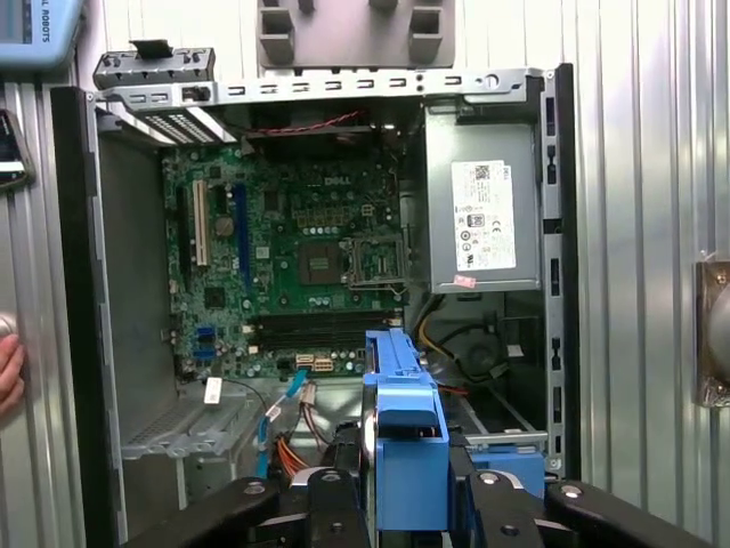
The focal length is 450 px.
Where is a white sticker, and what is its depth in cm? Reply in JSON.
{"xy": [480, 183], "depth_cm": 32.3}
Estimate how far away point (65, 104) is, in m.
0.305
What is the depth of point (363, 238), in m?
0.462
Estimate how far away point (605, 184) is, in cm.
47.6
